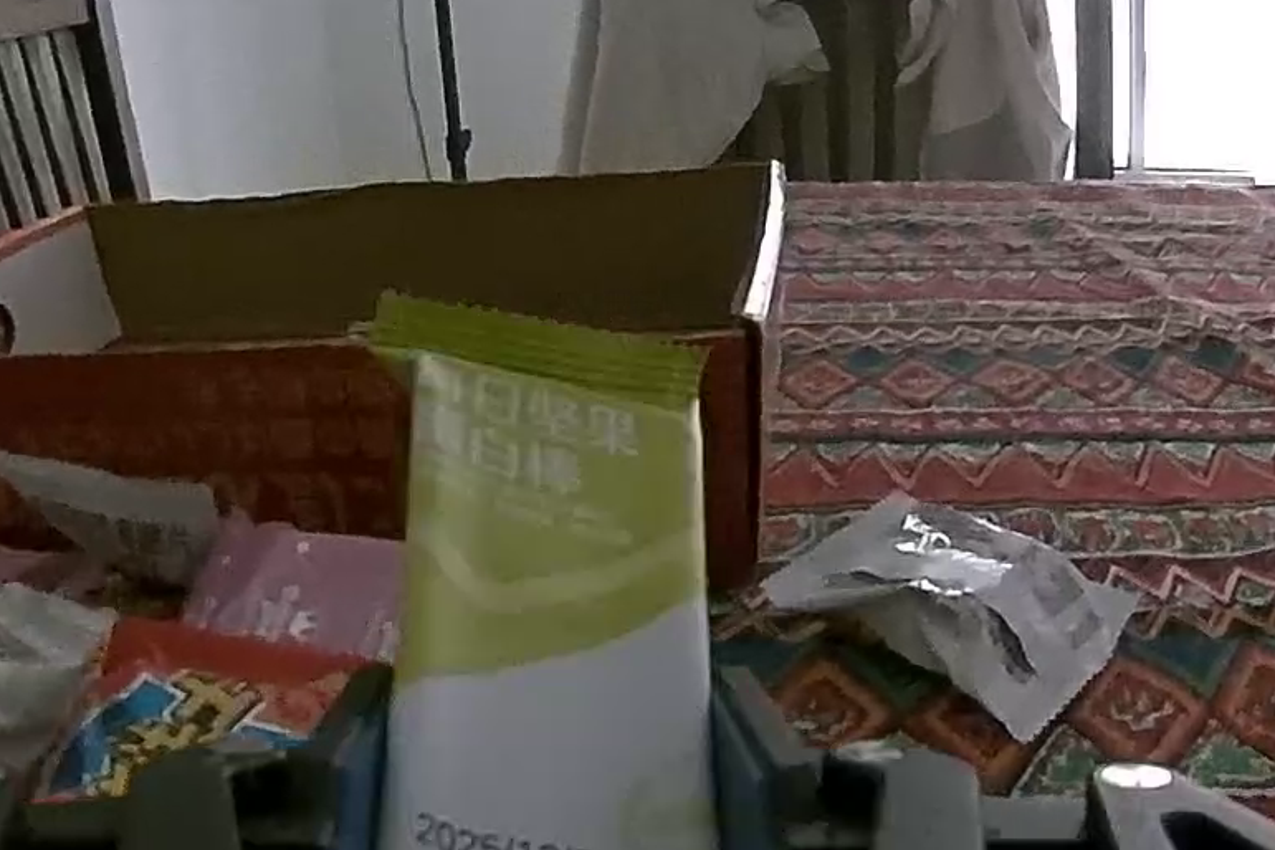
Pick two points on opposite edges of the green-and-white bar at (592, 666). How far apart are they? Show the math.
Actual size ≈ 3.1 cm
Edges: (396, 663), (708, 669)
Size in pixels = √((708 − 396)² + (669 − 663)²) = 312 px
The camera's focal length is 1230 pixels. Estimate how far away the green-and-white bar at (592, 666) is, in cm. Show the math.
Depth = focal length × actual size / size in pixels = 1230 × 3.1 / 312 = 12.2 cm
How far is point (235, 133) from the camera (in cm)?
175.5
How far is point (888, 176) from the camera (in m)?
1.28
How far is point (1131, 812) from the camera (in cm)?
8.0
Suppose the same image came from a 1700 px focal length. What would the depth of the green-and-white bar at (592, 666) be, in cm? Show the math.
Depth = focal length × actual size / size in pixels = 1700 × 3.1 / 312 = 16.9 cm
